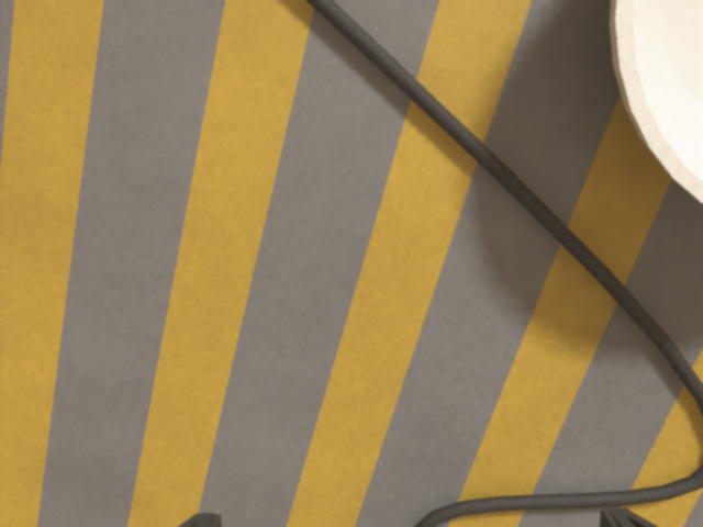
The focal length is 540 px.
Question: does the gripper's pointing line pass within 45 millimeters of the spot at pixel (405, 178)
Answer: no

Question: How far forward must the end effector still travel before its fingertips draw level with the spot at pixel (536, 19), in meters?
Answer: 0.03 meters

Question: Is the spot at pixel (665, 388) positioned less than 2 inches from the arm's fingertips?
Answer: no

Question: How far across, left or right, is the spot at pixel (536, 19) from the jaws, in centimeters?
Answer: 3 centimeters to the right

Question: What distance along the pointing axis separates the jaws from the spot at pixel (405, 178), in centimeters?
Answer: 3 centimeters

